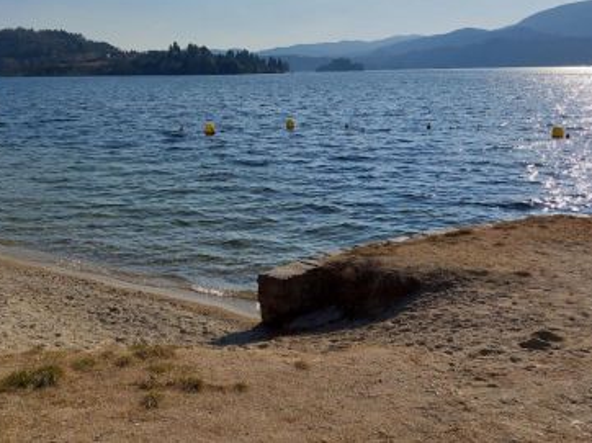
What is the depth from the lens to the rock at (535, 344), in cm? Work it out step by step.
Edges: (519, 344), (552, 344)
Real span across the view ~ 28.0 cm
Span in the image = 552 - 519 = 33 px
Focal length ~ 780 px
Depth = focal length * real span / span in the image = 780 * 28.0 / 33 = 661.8 cm
